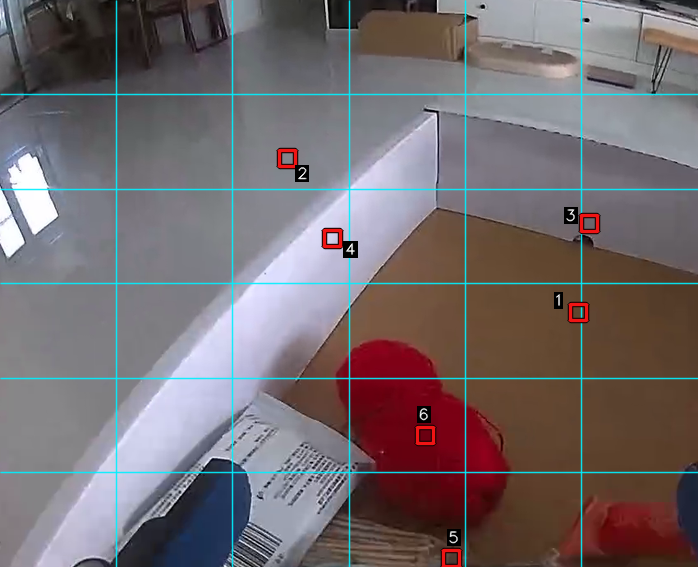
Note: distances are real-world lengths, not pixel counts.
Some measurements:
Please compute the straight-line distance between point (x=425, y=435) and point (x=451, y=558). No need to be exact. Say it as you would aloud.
sixty-three millimetres
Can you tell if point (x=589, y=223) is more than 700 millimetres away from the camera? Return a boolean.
false
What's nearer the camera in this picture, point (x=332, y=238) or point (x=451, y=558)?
point (x=451, y=558)
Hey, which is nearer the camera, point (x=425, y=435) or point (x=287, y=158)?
point (x=425, y=435)
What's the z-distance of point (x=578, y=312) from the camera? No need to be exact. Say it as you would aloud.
three hundred thirty-six millimetres
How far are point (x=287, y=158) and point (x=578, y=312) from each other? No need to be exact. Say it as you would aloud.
one thousand seven hundred thirty millimetres
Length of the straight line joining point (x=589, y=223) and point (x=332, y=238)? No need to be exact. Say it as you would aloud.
two hundred twenty millimetres
